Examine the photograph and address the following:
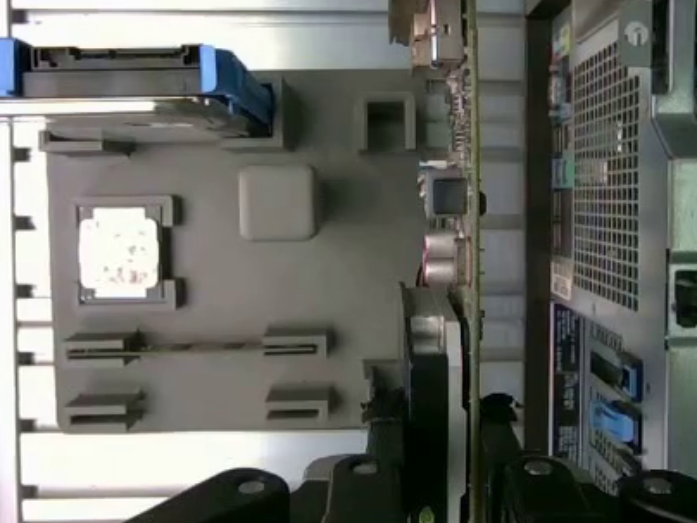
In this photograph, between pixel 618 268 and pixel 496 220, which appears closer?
pixel 618 268

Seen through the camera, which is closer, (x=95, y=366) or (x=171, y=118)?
(x=171, y=118)

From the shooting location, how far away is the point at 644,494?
10.0cm

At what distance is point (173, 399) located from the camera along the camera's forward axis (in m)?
0.411

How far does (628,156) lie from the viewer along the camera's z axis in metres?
0.262

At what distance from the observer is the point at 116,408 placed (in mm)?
388

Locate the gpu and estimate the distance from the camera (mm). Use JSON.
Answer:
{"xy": [449, 311], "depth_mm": 145}

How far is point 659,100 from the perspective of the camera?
239 millimetres

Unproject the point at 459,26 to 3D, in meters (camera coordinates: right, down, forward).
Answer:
(0.023, -0.049, 0.139)

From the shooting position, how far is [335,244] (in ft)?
1.309

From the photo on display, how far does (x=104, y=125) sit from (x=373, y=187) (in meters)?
0.157

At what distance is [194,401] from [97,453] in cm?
6.9

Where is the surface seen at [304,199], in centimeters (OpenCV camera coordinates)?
(-1.6, -2.3, 25.5)

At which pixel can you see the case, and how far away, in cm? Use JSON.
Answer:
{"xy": [609, 137], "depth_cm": 28.6}

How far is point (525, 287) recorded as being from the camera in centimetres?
39.6

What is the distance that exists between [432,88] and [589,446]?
0.222 meters

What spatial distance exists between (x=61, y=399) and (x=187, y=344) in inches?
3.25

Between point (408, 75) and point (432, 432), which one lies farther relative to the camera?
point (408, 75)

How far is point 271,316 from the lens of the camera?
15.92 inches
